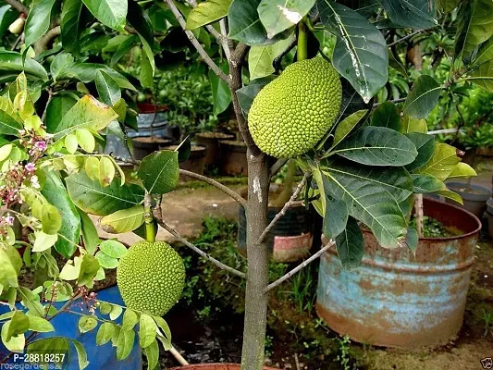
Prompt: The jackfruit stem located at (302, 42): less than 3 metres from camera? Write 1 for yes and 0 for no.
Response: 1

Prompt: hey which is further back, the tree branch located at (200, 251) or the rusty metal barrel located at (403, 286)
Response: The rusty metal barrel.

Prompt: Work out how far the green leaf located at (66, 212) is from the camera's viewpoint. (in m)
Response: 1.66 metres.

